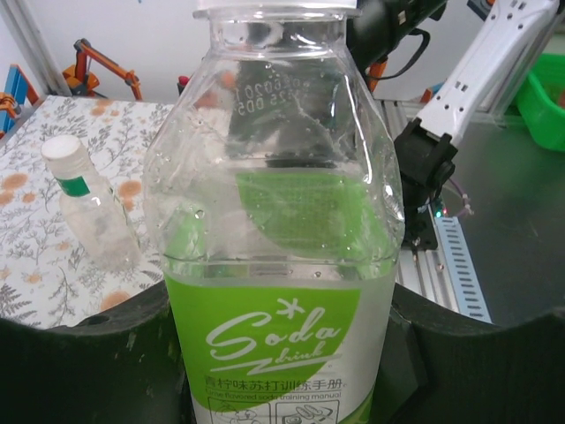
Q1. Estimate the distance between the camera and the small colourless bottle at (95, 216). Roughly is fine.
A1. 40 centimeters.

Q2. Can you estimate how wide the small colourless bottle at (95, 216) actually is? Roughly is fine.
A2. 6 centimeters.

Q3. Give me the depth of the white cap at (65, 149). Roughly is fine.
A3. 35 centimeters.

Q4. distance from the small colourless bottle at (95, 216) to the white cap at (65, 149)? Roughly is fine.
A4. 9 centimeters.

